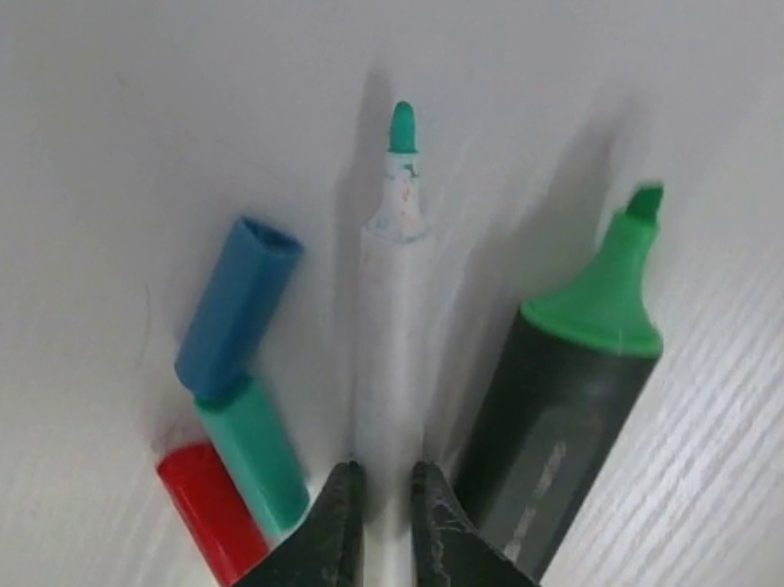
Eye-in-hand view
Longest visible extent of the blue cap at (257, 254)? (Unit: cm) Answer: 3.2 cm
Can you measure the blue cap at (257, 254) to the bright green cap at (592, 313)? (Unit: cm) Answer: 5.7 cm
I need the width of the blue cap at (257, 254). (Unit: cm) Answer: 1.2 cm
